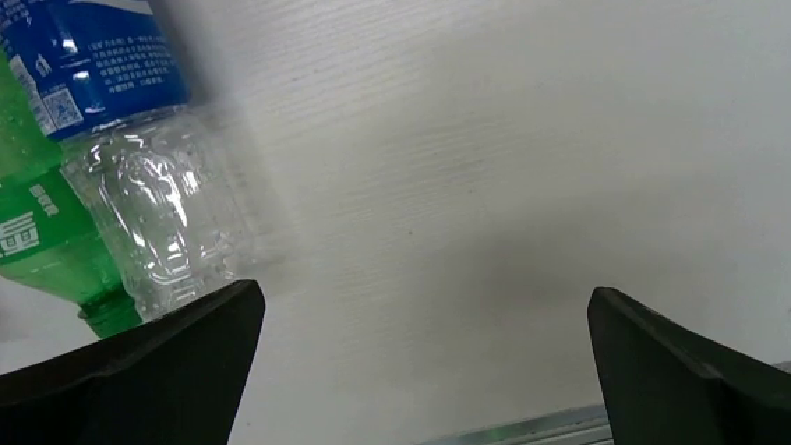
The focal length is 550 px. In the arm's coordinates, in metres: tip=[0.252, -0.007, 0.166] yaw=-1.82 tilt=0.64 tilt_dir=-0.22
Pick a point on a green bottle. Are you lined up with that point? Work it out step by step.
Green bottle: pixel (53, 253)
Where the gripper would land if lowered vertically: (442, 197)
Offset right in the image ≈ -0.184 m
Offset up in the image ≈ -0.019 m
Image right, in the arm's axes = (cos(yaw), sin(yaw)) = (cos(-1.82), sin(-1.82)) = (-0.247, -0.969)
Image up, in the arm's axes = (-sin(yaw), cos(yaw)) = (0.969, -0.247)
Move = offset right × image right + offset up × image up = -0.184 × (-0.247, -0.969) + (-0.019) × (0.969, -0.247) = (0.027, 0.183) m
Goal = tip + move = (0.252, -0.007) + (0.027, 0.183) = (0.279, 0.176) m
Distance to move = √(0.027² + 0.183²) = 0.185 m
Lined up (within 0.02 m)? 0.185 ≥ 0.02, so no
